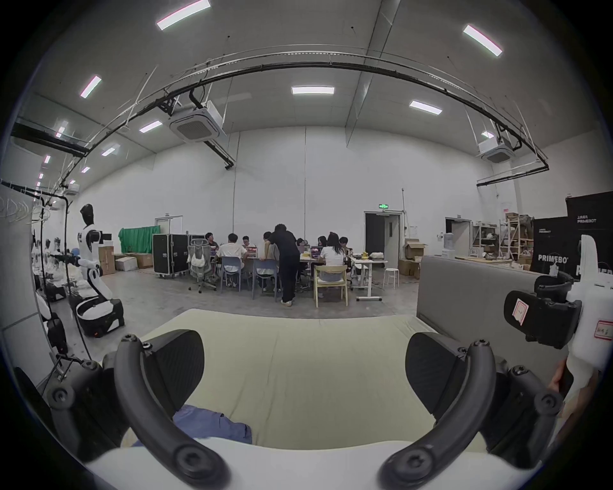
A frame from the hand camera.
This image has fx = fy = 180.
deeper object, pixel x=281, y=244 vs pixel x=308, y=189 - pixel x=308, y=189
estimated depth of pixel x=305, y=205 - 6.04 meters
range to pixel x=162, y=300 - 2.57 meters
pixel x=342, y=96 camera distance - 4.21 meters
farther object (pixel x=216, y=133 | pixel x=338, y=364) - pixel x=216, y=133
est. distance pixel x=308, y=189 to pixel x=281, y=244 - 3.55 meters
